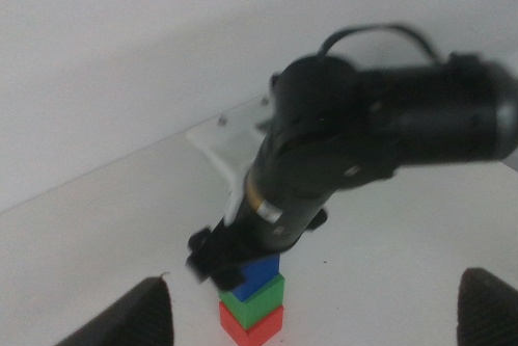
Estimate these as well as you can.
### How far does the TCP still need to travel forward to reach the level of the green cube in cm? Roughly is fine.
Around 29 centimetres

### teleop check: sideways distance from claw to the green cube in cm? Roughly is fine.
Left by 5 centimetres

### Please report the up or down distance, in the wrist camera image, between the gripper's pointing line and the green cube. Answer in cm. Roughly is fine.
Down by 20 centimetres

